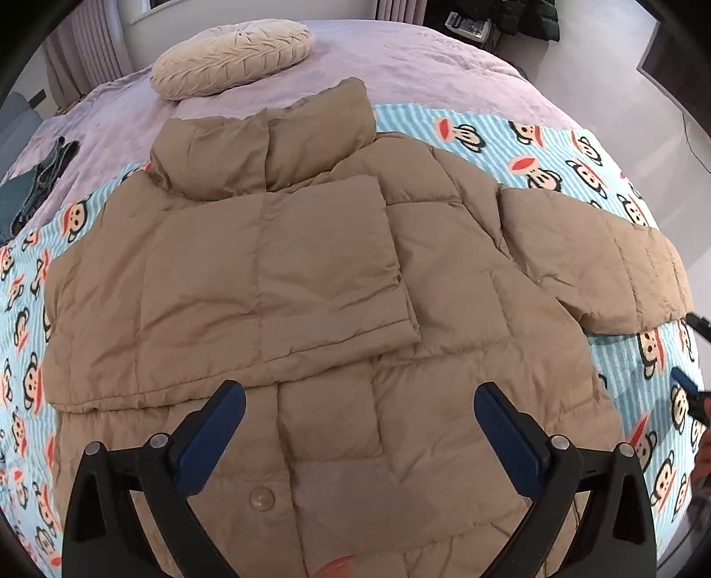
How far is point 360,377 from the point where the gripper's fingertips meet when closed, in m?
0.03

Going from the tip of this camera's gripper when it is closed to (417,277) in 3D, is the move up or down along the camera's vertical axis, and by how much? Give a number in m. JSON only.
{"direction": "up", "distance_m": 0.053}

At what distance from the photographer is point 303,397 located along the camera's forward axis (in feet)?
0.51

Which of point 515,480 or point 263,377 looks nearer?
point 515,480

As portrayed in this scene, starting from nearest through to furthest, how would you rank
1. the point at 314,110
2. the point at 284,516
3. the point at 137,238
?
the point at 284,516 < the point at 137,238 < the point at 314,110

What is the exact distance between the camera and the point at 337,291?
0.574 ft

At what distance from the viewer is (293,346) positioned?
160 mm

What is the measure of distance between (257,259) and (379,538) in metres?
0.19

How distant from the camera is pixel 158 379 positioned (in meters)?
0.14

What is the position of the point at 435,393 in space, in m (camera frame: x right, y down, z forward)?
(0.048, 0.056, 0.157)

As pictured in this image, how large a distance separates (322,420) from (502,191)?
10.03 inches

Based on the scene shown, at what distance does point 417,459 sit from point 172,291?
190 mm

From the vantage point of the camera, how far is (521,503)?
0.393 ft

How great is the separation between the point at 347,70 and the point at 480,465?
59.7 centimetres

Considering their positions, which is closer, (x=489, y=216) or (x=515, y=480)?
(x=515, y=480)

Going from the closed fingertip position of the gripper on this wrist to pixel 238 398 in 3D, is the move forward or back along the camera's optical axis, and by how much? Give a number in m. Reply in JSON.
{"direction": "back", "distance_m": 0.036}

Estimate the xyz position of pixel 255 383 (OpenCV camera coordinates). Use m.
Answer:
(-0.062, 0.049, 0.153)

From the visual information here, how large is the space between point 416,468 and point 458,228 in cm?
17.8

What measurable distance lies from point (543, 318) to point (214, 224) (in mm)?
263

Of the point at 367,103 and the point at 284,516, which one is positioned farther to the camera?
the point at 367,103

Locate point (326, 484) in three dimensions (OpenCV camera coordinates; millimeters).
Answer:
(-17, 104, 132)

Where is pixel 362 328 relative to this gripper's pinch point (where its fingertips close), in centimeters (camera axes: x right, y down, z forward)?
(0.4, -2.0, 3.3)

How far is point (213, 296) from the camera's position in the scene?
15.8 centimetres

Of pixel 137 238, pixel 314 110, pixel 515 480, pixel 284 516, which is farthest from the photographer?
pixel 314 110

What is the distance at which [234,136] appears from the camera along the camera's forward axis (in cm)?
19.9

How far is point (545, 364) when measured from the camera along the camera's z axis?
0.16 metres

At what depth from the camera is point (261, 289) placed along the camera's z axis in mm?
170
